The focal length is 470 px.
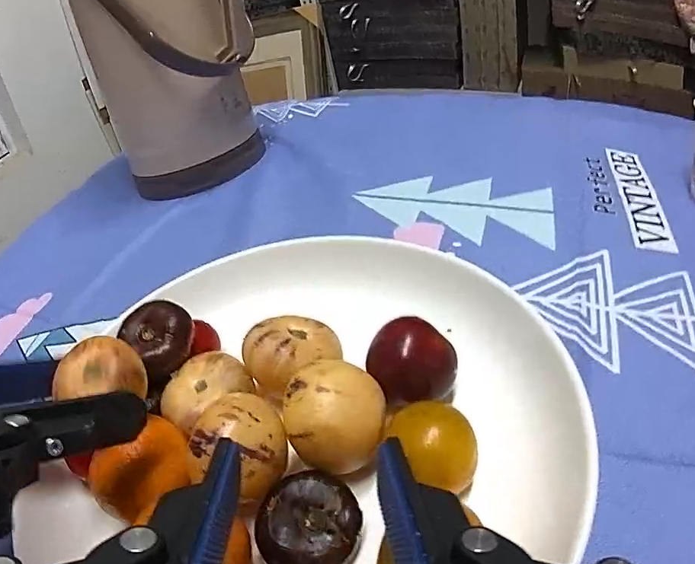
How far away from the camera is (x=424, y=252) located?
252 mm

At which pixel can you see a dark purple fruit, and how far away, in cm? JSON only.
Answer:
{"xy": [309, 525], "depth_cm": 15.0}

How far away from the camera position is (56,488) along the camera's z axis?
18.1cm

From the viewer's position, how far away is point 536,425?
0.583ft

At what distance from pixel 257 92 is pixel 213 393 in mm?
1340

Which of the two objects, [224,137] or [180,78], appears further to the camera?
[224,137]

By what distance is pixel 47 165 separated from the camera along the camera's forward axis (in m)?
1.232

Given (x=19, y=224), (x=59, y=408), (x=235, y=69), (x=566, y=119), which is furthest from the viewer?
(x=19, y=224)

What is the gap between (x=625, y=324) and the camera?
9.33 inches

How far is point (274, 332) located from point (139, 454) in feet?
0.261

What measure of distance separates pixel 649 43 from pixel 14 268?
1.423m

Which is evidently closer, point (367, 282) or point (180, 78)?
point (367, 282)

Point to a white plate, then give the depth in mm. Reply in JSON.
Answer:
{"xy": [543, 369], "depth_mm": 187}

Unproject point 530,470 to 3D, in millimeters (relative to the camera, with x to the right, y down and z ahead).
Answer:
(75, 73, 166)

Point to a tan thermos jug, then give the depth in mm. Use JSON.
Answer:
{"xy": [177, 34], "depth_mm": 382}

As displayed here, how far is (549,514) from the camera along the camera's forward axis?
14.3 centimetres

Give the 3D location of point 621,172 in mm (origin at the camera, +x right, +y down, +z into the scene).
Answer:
(255, -108, 375)

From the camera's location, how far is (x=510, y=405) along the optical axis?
195 mm

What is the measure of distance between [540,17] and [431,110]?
1226mm

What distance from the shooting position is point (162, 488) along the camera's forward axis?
15.4cm
